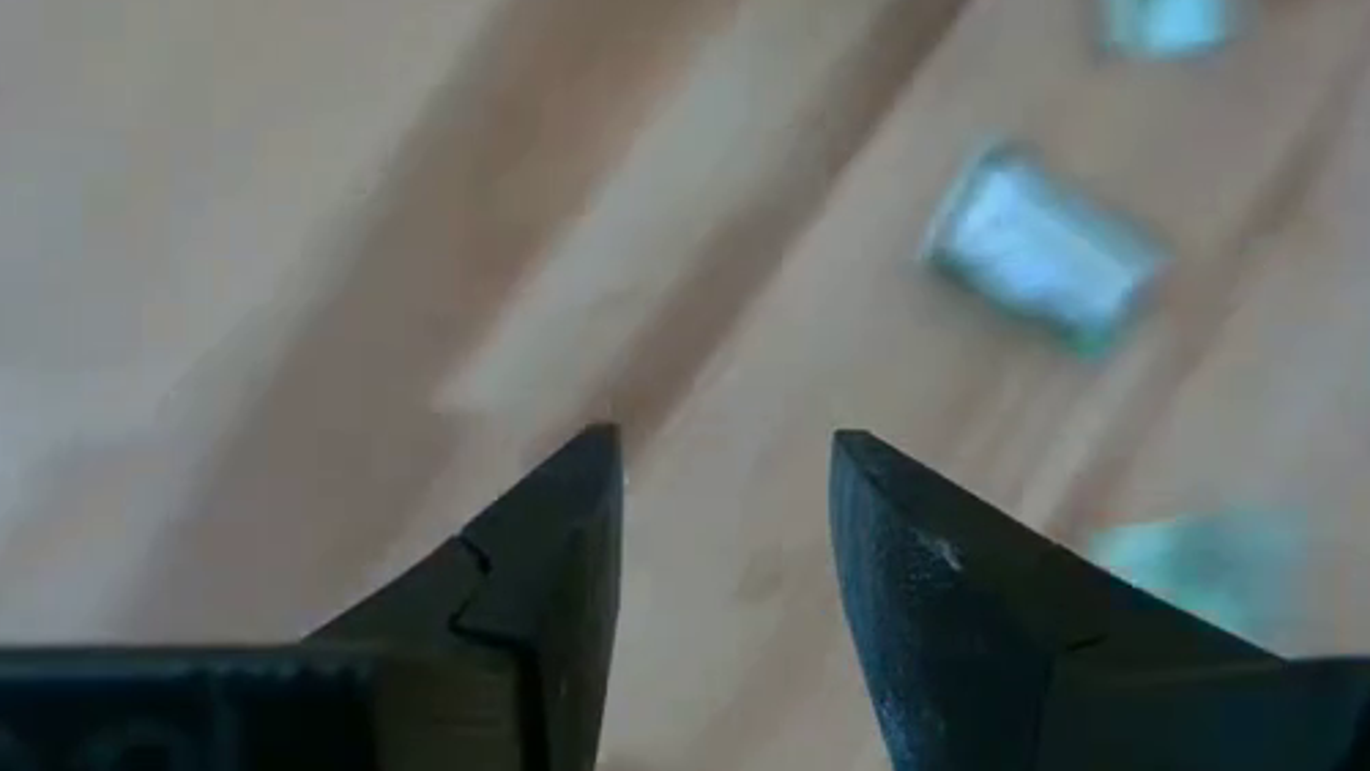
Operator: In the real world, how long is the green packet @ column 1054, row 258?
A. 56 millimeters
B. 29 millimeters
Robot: A
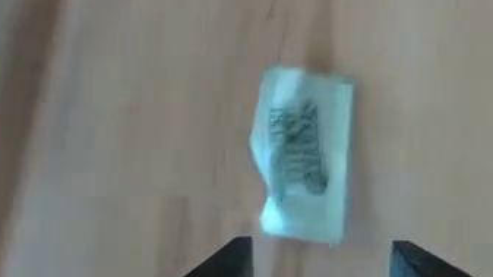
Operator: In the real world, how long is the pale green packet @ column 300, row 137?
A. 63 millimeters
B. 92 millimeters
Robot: A
